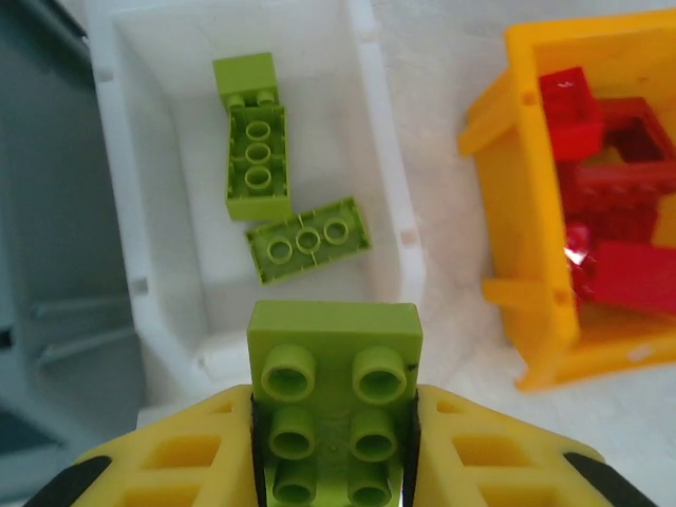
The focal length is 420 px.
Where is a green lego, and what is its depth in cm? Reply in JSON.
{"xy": [334, 364], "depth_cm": 7.9}
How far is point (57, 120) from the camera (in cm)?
18.3
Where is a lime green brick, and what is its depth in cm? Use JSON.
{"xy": [245, 78], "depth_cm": 21.7}
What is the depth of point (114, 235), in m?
0.22
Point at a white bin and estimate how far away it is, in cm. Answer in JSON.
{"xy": [195, 287], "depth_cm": 22.4}
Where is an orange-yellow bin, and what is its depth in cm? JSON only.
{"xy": [625, 53], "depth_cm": 20.4}
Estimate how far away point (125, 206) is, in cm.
16.7
